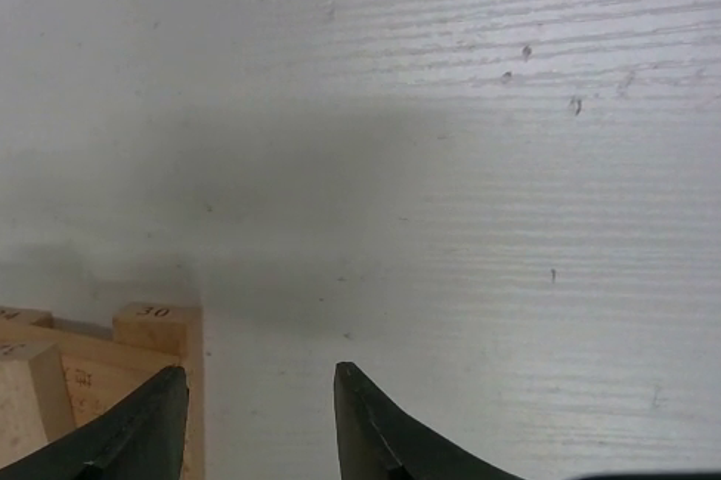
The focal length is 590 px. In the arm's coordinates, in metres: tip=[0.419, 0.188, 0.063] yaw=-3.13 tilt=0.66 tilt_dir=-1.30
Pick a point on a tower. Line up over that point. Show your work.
Tower: pixel (149, 361)
Going straight down, the gripper lands at: (286, 337)
Error right in the picture ≈ -0.036 m
Error up in the picture ≈ -0.003 m
Picture right, in the arm's axes = (cos(yaw), sin(yaw)) = (cos(-3.13), sin(-3.13)) = (-1.000, -0.012)
Picture up, in the arm's axes = (-sin(yaw), cos(yaw)) = (0.012, -1.000)
Move = error right × picture right + error up × picture up = -0.036 × (-1.000, -0.012) + (-0.003) × (0.012, -1.000) = (0.036, 0.003) m
Target = tip + move = (0.419, 0.188) + (0.036, 0.003) = (0.455, 0.191) m
Distance to move = √(0.036² + 0.003²) = 0.036 m
Lined up before the move (within 0.02 m)? 0.036 ≥ 0.02, so no
